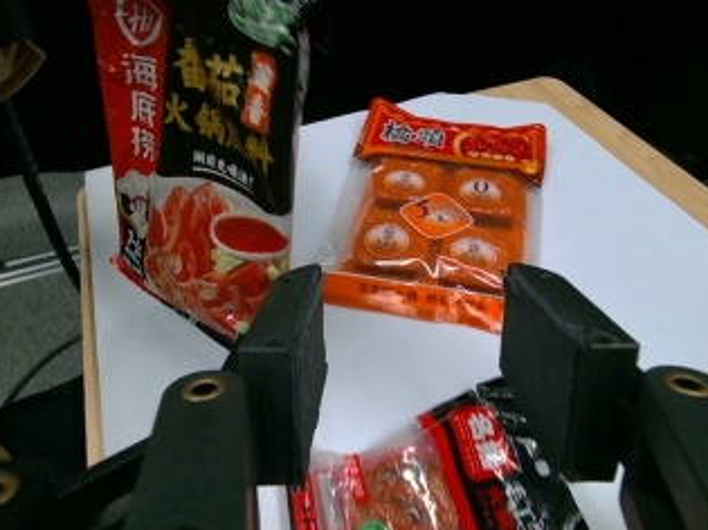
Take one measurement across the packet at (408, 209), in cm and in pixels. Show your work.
True size ≈ 17.0 cm
Opposite edges: (341, 198), (530, 230)
Size in pixels = √((530 - 341)² + (230 - 198)²) = 192 px
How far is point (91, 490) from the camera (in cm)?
6.1
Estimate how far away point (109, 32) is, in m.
0.251
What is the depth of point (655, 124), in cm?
150.3
